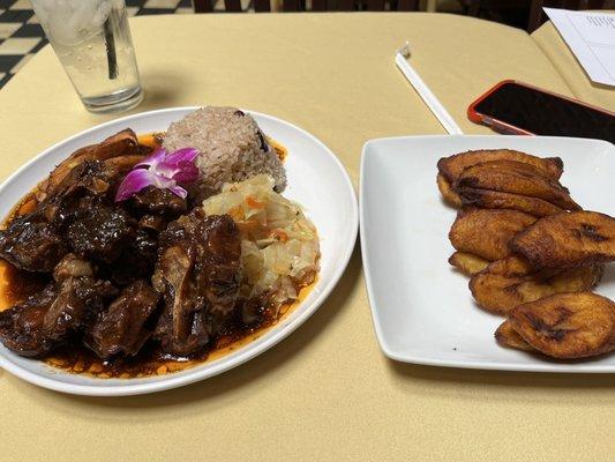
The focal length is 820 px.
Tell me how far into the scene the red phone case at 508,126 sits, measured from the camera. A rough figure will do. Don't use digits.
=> sixty-three centimetres
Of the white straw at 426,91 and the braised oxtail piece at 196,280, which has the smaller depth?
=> the braised oxtail piece
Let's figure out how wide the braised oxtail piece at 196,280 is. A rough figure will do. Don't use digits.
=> five centimetres
